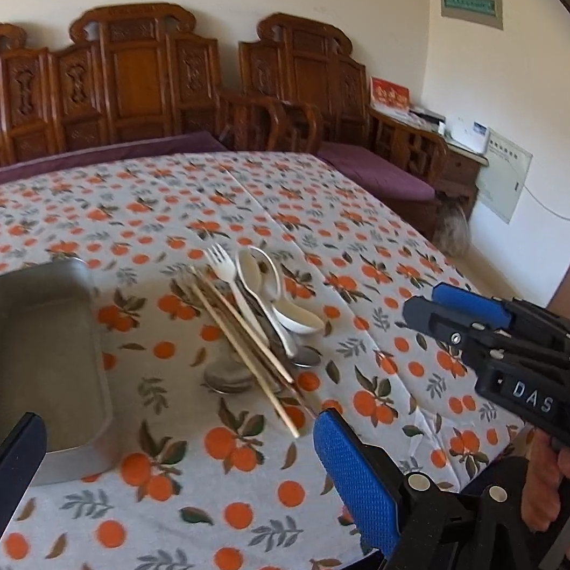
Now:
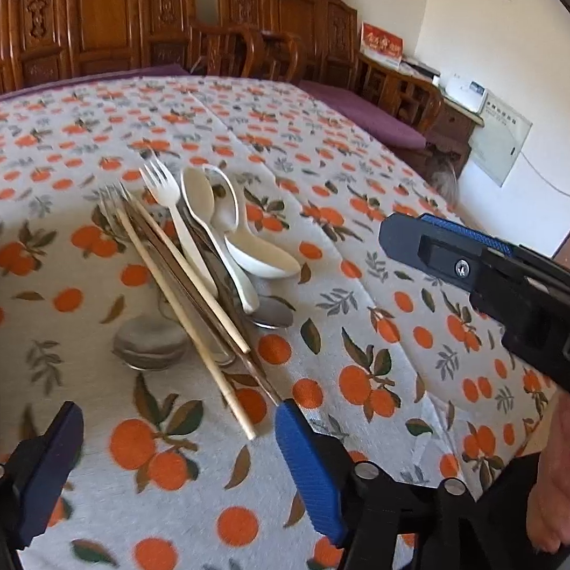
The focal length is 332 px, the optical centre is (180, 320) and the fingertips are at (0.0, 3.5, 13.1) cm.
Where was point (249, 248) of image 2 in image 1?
[288, 312]
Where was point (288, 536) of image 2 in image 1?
[324, 500]
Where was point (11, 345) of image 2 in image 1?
[124, 381]
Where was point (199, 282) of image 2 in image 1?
[256, 337]
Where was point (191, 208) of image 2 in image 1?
[245, 282]
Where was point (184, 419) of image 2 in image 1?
[252, 426]
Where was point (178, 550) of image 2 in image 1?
[253, 510]
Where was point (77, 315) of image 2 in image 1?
[172, 361]
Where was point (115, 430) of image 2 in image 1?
[207, 435]
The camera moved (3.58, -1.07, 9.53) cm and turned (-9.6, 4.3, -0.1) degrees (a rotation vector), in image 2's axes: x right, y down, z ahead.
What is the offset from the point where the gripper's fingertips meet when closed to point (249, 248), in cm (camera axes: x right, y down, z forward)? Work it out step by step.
Match in image 1: (288, 312)
Lens distortion: too large to triangulate
Depth by eye ≈ 22.6 cm
Right of the camera ≈ 4.8 cm
Down from the camera ≈ -5.1 cm
From the fingertips = (right, down, depth) - fingertips = (4.8, -5.1, 22.6) - (0.0, 3.5, 13.1) = (4.8, -8.6, 9.5) cm
Is that point where the fingertips would close? no
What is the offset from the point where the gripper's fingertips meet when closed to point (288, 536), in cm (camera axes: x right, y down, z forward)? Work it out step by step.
Match in image 1: (324, 500)
Lens distortion: large, but it has little effect on this depth
Without the rotation = (324, 500) rotated by (9.6, -4.3, 0.1) degrees = (286, 430)
Disparity in y = 430 - 536 = -106 px
Pixels from centre = 430 - 320 = 110 px
Depth = (focal length · move down - pixels from centre · move ahead) / disparity = (332 · (-1.07) - 110 · 9.53) / (-106) = (-355.24 - 1048.3) / (-106) = -1403.54 / (-106) = 13.2 cm
Right of the camera ≈ 5.3 cm
Down from the camera ≈ 10.6 cm
From the fingertips = (right, down, depth) - fingertips = (5.3, 10.6, 13.2) - (0.0, 3.5, 13.1) = (5.3, 7.1, 0.1) cm
Is that point where the fingertips would close? no
